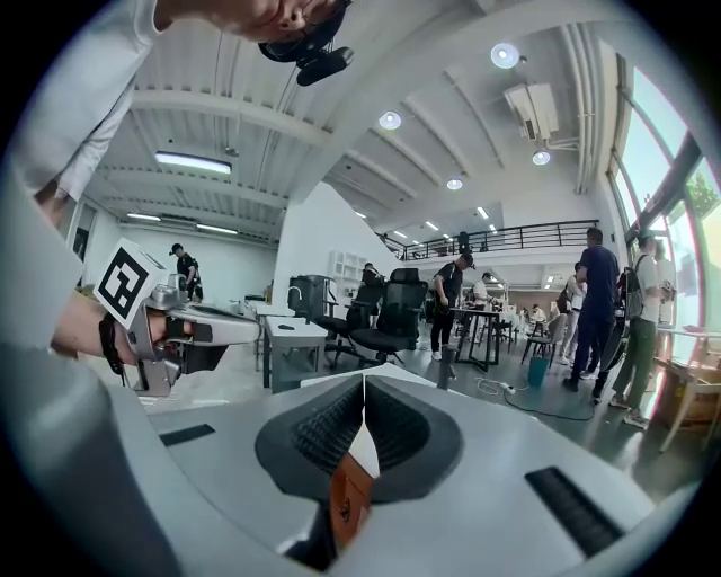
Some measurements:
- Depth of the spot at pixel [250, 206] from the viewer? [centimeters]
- About 346.2 cm.
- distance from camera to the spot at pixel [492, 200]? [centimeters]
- The depth is 514.0 cm.
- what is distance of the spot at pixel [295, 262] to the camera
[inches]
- Approximately 121.1 in.
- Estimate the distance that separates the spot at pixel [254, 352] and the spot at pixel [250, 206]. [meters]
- I'd say 3.358 m.
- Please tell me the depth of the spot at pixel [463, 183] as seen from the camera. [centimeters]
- It's roughly 591.2 cm from the lens.
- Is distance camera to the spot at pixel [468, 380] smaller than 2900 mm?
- yep
